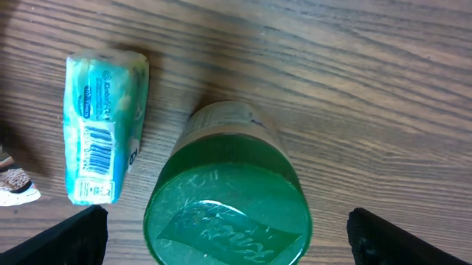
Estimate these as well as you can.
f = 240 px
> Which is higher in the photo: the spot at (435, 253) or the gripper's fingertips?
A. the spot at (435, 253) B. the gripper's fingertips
B.
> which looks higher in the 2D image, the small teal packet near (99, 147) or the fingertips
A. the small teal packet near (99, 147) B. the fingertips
A.
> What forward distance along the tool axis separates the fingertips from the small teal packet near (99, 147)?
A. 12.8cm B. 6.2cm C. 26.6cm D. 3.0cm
D.
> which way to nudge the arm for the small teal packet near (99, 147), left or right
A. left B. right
A.
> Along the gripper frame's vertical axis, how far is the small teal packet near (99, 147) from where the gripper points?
Up by 1.6cm.
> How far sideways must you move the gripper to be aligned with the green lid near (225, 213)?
Left by 0.3cm.
